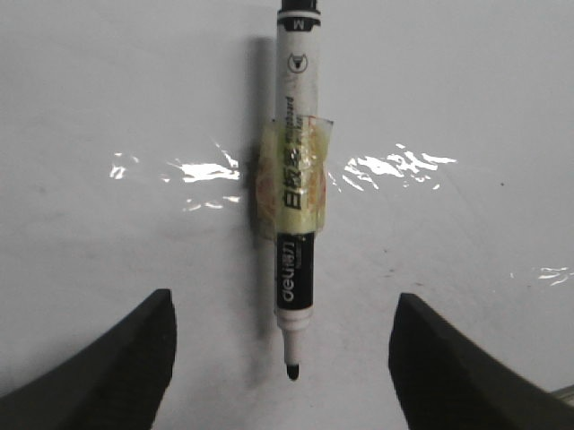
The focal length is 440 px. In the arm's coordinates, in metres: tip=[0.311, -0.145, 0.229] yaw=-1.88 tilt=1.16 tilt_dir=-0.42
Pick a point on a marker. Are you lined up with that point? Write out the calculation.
Marker: pixel (295, 198)
Spot straight below the gripper: (224, 424)
Error right in the picture ≈ 0.004 m
Error up in the picture ≈ 0.052 m
Picture right, in the arm's axes = (cos(yaw), sin(yaw)) = (cos(-1.88), sin(-1.88)) = (-0.304, -0.953)
Picture up, in the arm's axes = (-sin(yaw), cos(yaw)) = (0.953, -0.304)
Move = error right × picture right + error up × picture up = 0.004 × (-0.304, -0.953) + 0.052 × (0.953, -0.304) = (0.048, -0.020) m
Target = tip + move = (0.311, -0.145) + (0.048, -0.020) = (0.359, -0.165) m
Distance to move = √(0.048² + (-0.020)²) = 0.052 m
Lined up (within 0.02 m)? 0.052 ≥ 0.02, so no
